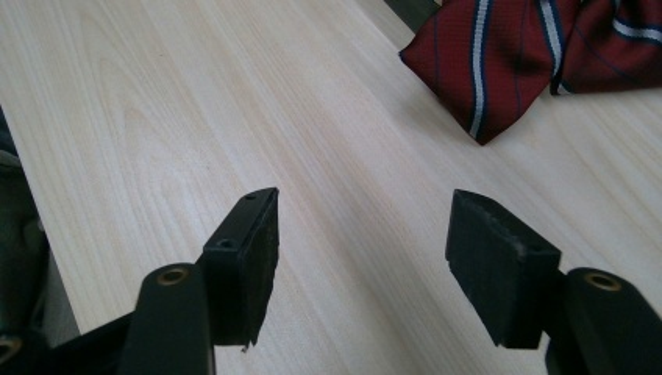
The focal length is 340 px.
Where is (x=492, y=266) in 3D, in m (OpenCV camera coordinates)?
(0.037, 0.018, 0.078)

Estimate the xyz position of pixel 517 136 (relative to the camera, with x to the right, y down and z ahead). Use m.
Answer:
(0.093, -0.025, 0.167)

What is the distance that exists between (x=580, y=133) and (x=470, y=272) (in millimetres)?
124

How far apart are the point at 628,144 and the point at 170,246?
23.0 centimetres

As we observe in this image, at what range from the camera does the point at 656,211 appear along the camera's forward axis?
0.498 ft

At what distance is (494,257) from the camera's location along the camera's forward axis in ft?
0.251

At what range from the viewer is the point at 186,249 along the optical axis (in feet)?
0.564

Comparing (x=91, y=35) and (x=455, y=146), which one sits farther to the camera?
(x=91, y=35)

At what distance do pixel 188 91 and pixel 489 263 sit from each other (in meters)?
0.182

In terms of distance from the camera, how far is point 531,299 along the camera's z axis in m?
0.069

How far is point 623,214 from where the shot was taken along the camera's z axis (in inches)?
6.02

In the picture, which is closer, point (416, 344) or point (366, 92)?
point (416, 344)

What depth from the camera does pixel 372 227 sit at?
6.46 inches

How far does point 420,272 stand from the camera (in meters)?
0.156

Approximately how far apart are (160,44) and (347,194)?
15.0 cm

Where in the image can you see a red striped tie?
[500,53]

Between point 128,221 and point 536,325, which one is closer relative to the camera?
point 536,325

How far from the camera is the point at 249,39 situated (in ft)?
0.656
